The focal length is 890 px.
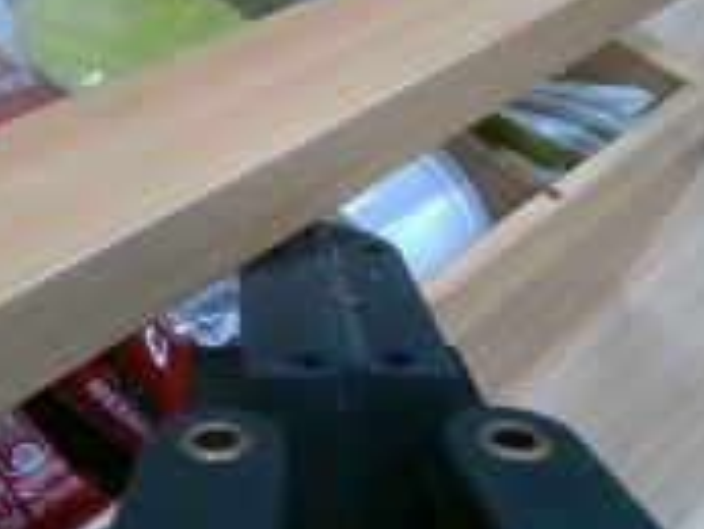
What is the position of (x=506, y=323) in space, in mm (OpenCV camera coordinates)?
(31, 12, 192)

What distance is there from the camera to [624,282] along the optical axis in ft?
0.959

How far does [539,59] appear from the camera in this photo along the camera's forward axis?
131 mm

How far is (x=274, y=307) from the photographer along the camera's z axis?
8.9 cm

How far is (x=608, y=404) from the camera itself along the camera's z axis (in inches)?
10.08

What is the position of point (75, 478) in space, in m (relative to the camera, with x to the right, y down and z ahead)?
(-0.048, 0.037, 0.147)

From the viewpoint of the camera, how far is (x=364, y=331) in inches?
3.38

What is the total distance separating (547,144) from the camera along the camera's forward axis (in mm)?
211

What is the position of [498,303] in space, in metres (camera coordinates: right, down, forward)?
(0.027, 0.007, 0.171)

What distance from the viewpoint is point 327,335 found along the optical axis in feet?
0.278

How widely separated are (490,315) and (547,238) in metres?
0.022

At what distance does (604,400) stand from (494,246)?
0.102 metres

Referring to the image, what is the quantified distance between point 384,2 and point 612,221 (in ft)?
0.327

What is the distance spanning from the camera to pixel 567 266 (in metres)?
0.203

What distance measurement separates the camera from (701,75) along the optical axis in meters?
0.237
